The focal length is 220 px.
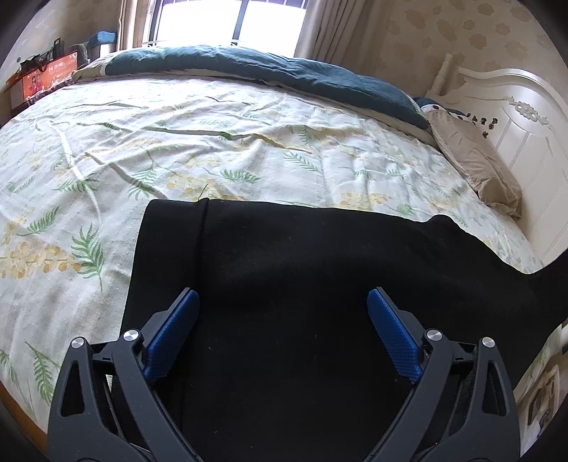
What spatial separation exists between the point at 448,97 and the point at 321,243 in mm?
1513

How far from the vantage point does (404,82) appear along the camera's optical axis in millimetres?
1112

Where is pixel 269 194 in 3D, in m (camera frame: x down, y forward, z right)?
(-0.032, 0.199, -0.012)

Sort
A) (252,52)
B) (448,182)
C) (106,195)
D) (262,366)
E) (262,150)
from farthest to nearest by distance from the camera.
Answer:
1. (252,52)
2. (448,182)
3. (262,150)
4. (106,195)
5. (262,366)

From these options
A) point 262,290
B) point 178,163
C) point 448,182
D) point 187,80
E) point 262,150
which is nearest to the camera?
point 262,290

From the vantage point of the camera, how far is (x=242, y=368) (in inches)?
3.52

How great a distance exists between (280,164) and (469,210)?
1.404 feet

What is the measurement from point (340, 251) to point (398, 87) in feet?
5.44

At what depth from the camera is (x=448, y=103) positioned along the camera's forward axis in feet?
2.91

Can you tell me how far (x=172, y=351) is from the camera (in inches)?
2.84

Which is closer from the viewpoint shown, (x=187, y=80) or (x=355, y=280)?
(x=355, y=280)

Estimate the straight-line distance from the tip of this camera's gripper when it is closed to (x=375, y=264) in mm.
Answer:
62

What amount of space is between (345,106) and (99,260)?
2.404 ft

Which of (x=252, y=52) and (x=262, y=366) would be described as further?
(x=252, y=52)

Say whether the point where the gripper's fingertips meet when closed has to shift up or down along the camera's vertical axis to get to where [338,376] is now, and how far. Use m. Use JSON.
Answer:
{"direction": "down", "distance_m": 0.041}

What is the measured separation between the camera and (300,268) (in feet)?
0.40

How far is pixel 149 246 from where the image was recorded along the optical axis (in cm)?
11.2

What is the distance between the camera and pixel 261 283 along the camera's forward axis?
0.12 metres

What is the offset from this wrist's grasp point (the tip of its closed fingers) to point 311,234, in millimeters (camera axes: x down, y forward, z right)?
(-32, 12, 19)

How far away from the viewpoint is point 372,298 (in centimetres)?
11.1

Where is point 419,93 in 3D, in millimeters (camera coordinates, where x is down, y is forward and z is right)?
(-970, 1096, 969)

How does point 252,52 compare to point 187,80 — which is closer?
point 187,80

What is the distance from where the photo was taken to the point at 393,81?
3.780 ft

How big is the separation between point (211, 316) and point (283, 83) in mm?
685

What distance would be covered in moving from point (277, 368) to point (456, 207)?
43.9 cm

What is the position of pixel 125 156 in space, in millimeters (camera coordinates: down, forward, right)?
(-77, 176, -165)

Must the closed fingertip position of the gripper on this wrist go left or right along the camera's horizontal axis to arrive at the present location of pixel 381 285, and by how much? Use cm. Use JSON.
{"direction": "right", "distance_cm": 6.2}
